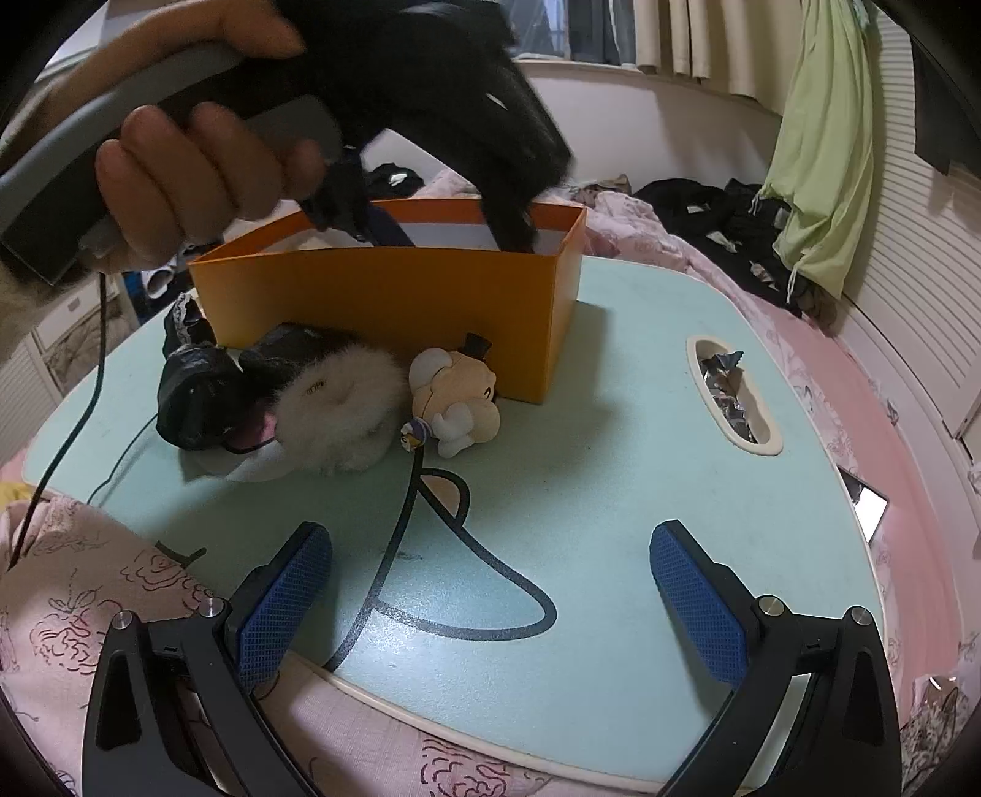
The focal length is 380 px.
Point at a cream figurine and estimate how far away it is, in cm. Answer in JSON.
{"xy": [457, 393], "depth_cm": 14.4}
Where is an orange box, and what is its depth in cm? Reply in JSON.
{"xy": [393, 295], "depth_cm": 15.1}
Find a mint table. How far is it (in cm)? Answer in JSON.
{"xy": [614, 491], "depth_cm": 14.6}
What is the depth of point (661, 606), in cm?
10.7
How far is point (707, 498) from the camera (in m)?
0.14
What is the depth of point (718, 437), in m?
0.16
